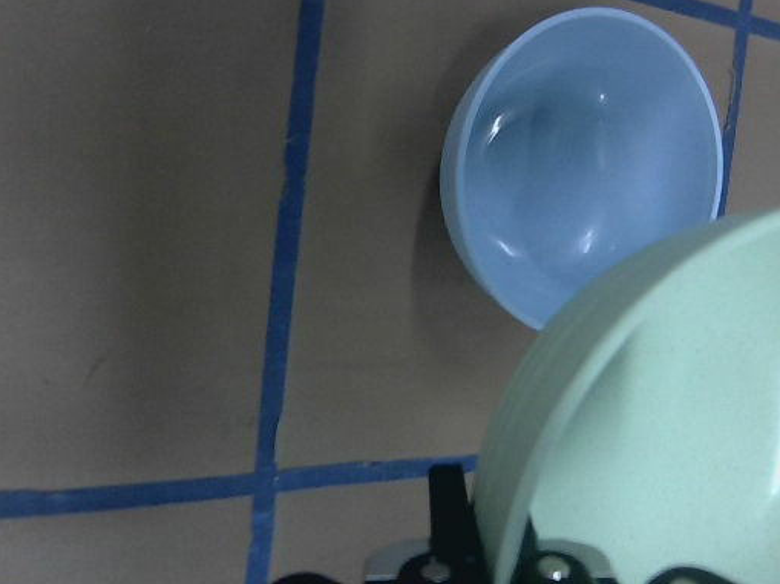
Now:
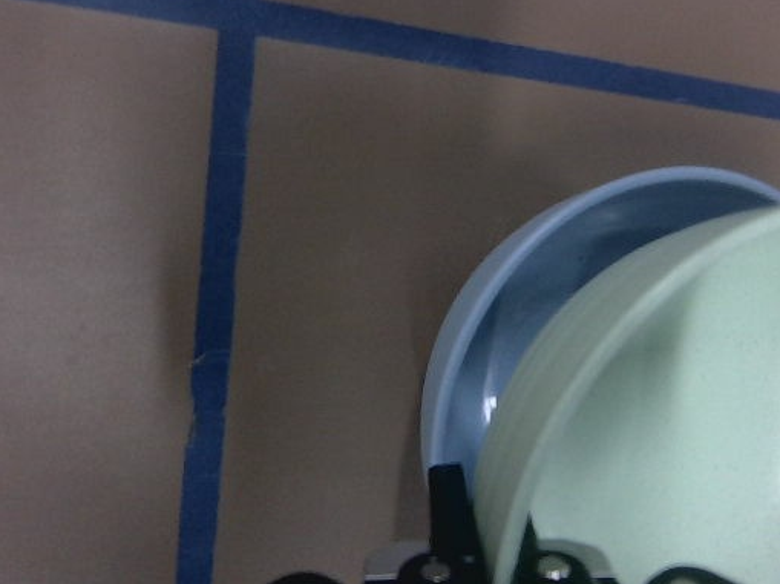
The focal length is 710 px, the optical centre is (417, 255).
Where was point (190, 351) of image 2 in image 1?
[287, 132]
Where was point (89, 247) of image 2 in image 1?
[226, 55]
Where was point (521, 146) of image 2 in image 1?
[500, 13]
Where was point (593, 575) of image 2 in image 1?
on the gripper
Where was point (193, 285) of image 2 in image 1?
[290, 87]
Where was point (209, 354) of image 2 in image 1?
[299, 136]
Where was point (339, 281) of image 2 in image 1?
[382, 93]
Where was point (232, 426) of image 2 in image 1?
[312, 187]
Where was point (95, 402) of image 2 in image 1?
[227, 160]
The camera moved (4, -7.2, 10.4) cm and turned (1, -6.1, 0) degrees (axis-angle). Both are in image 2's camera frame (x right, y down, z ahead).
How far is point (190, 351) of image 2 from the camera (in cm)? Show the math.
Match in image 1: (287, 132)
Lens distortion: small
Without the rotation = (287, 132) rotated by (-1, 6.1, 0) degrees = (364, 146)
Parallax in y = 146 − 351 = -205 px
Pixels from centre = 146 − 255 = -109 px
Depth = (focal length × move down − pixels from centre × move ahead) ÷ parallax = (710 × (-7.2) − (-109) × 10.4) ÷ (-205) = (-5112 − (-1133.6)) ÷ (-205) = -3978.4 ÷ (-205) = 19.4 cm
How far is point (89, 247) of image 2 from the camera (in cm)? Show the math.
Match in image 1: (226, 55)
Lens distortion: small
Without the rotation = (226, 55) rotated by (-1, 6.1, 0) degrees = (306, 73)
Parallax in x = 306 − 89 = 217 px
Pixels from centre = 306 − 417 = -111 px
Depth = (focal length × move right − pixels from centre × move ahead) ÷ parallax = (710 × 4 − (-111) × 10.4) ÷ 217 = (2840 − (-1154.4)) ÷ 217 = 3994.4 ÷ 217 = 18.4 cm
